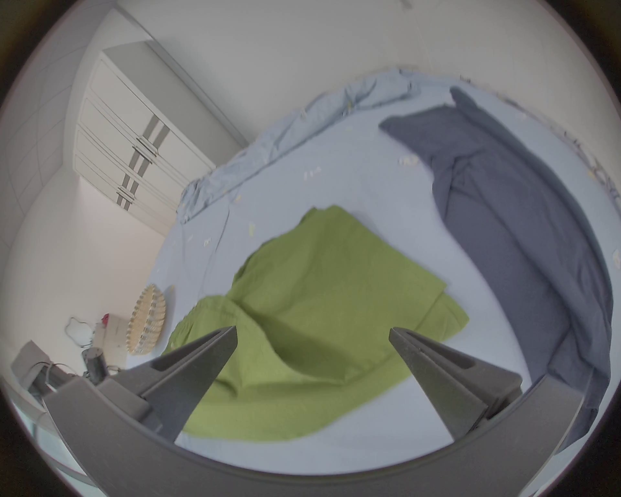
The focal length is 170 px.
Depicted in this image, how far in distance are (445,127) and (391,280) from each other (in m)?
0.341

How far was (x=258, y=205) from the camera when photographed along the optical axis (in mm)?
437

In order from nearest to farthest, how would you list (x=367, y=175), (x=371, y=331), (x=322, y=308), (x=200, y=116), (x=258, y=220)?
(x=371, y=331)
(x=322, y=308)
(x=367, y=175)
(x=258, y=220)
(x=200, y=116)

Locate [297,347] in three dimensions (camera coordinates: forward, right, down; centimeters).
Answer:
(18.2, -1.5, 11.7)

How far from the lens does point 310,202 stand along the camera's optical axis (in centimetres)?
32.8

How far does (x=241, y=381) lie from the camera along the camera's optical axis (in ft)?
0.590

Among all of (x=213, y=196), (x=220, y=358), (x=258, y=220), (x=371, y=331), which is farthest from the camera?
(x=213, y=196)

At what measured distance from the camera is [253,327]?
19.9 cm

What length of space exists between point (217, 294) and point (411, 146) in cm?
49.9

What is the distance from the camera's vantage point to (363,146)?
35.0cm

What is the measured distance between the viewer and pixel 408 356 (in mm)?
68

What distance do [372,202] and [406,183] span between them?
0.065 meters

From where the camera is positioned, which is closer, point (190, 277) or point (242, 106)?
point (190, 277)

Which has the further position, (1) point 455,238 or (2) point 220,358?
(1) point 455,238

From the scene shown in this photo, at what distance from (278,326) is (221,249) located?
309mm

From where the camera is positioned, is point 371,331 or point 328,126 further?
point 328,126

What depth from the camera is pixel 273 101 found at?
111.5 centimetres

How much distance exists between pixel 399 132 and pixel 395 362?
0.403 metres

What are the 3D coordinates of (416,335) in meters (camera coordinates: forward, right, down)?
(0.072, 0.055, 0.045)

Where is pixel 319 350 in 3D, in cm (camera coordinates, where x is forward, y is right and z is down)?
(17.0, 1.1, 11.4)

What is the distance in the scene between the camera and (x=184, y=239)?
0.678 m

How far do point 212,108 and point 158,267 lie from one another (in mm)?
1401

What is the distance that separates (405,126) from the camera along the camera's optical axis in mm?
279
